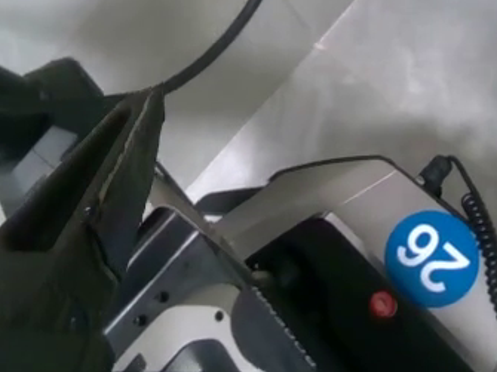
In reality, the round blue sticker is four inches wide.
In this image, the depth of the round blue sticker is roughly twenty inches.
